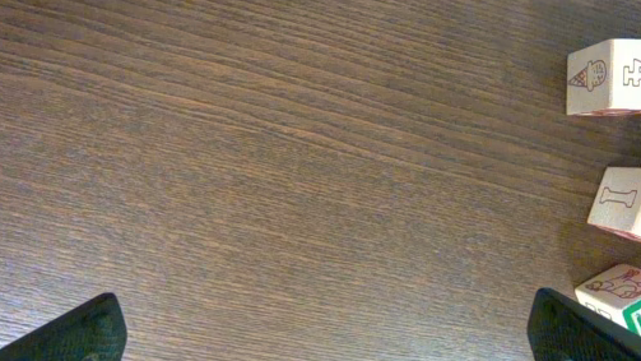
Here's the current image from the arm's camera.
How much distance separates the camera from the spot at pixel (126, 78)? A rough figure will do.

19 centimeters

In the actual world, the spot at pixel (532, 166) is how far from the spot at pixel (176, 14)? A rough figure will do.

19 centimeters

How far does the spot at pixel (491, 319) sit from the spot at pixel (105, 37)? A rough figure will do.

23 centimeters

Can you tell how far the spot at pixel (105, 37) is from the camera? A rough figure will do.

19 centimeters

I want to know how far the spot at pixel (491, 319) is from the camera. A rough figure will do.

21 centimeters

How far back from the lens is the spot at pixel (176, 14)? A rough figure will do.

19 centimeters

